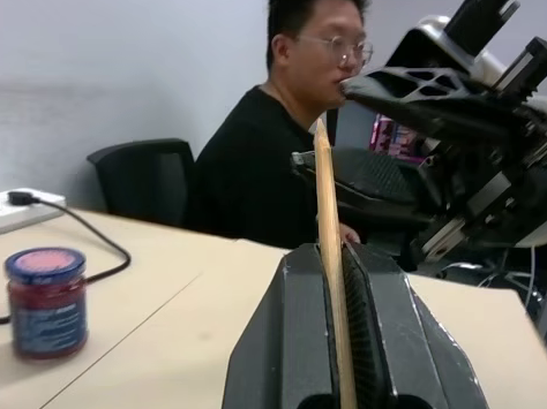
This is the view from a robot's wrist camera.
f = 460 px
Distance of the point at (461, 369) relative to the skewer located at (326, 182)?
[A] 7cm
[B] 10cm
Answer: [A]
how far the point at (510, 136) from the point at (432, 343)
[A] 66cm
[B] 30cm
[C] 6cm
[D] 14cm
Answer: [D]
Does the point at (510, 136) lie beyond 35cm of the camera?
[A] Yes
[B] No
Answer: [B]
Could you work out the distance between the point at (542, 357) and the point at (516, 187)?
[A] 73cm
[B] 133cm
[C] 40cm
Answer: [C]
Checking: how far is the skewer located at (326, 182) from my camera right now?
[A] 12cm
[B] 92cm
[C] 24cm
[D] 47cm
Answer: [A]
Tell me the distance from the viewpoint to the point at (456, 226).
[A] 20cm
[B] 77cm
[C] 10cm
[D] 39cm
Answer: [A]
In this picture, how far from the camera is the point at (461, 123)?
[A] 17cm
[B] 27cm
Answer: [A]
